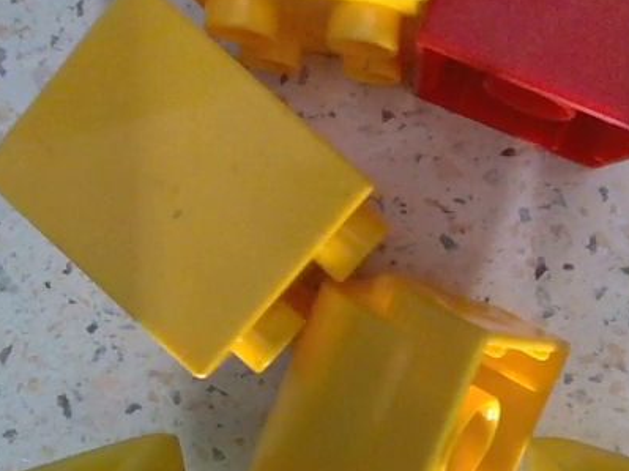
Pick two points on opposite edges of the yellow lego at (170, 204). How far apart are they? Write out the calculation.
Physical size ≈ 3.1 cm
Opposite edges: (98, 284), (270, 94)
Apparent size = √((270 − 98)² + (284 − 94)²) = 256 px
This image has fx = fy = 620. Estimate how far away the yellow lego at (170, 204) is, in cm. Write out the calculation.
Distance = focal length × physical size / apparent size = 620 × 3.1 / 256 = 7.5 cm
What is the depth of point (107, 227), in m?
0.074
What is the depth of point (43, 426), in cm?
11.0
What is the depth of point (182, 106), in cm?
7.2
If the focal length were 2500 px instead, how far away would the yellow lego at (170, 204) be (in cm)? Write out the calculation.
Distance = focal length × physical size / apparent size = 2500 × 3.1 / 256 = 30.3 cm
